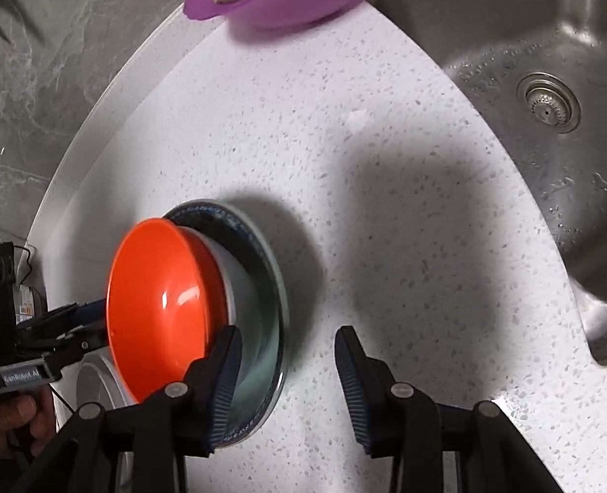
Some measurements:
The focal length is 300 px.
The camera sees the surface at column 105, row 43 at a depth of 25.2 cm.
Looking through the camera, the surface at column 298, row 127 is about 19.5 cm away.
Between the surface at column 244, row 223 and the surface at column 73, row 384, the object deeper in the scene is the surface at column 73, row 384.
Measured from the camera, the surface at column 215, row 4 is 20.2 cm away.
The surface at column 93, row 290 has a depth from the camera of 32.1 cm.
